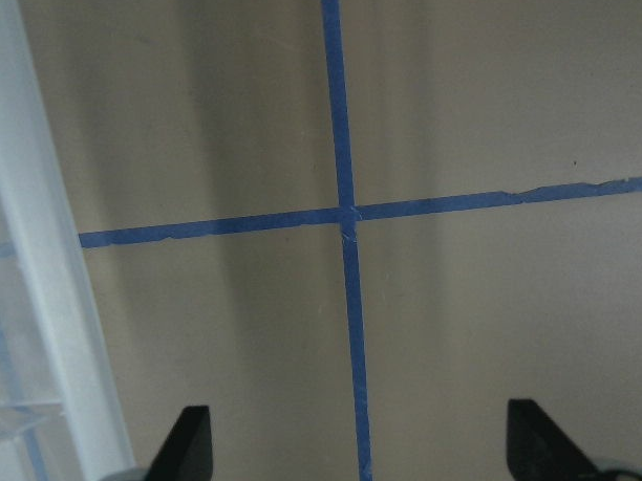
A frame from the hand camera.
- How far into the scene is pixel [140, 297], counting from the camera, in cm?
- Around 32.0 cm.
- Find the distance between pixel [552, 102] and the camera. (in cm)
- About 30.0 cm from the camera.
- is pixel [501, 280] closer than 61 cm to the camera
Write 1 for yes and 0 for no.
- 1
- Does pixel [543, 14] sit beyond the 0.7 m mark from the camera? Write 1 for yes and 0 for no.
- 0
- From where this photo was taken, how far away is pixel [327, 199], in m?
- Estimated at 0.310 m.
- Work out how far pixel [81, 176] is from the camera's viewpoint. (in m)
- Somewhere near 0.296 m.
